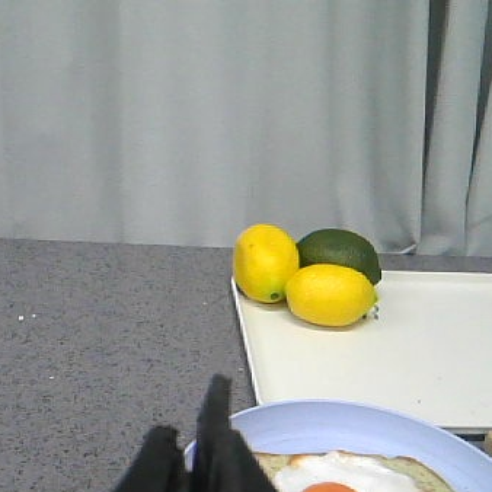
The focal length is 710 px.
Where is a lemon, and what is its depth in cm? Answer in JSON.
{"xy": [328, 294], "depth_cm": 64.1}
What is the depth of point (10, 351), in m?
0.598
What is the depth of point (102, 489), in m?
0.459
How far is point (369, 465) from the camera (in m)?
0.460
